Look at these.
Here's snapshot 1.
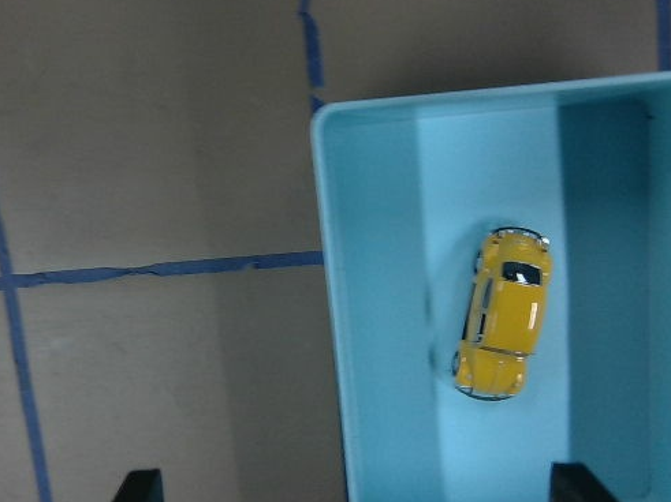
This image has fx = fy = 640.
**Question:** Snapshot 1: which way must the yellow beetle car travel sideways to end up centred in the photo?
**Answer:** Left

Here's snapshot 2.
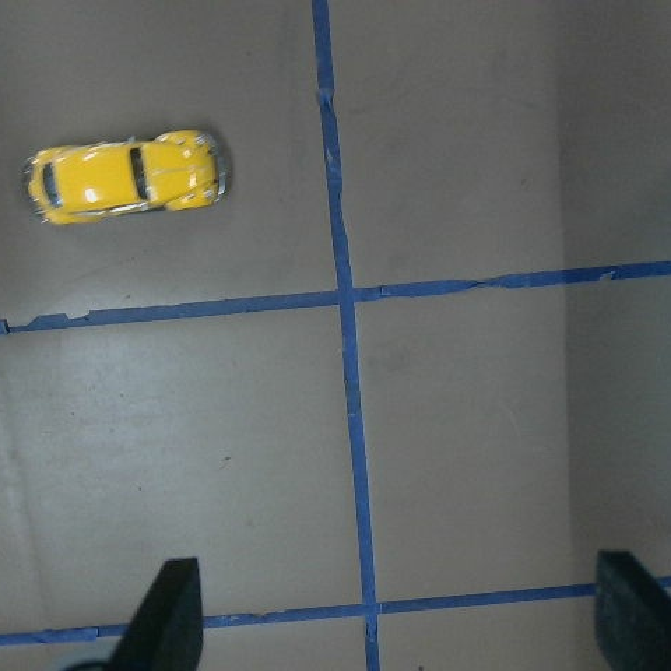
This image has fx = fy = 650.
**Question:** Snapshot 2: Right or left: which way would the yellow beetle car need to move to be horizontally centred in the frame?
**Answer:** Right

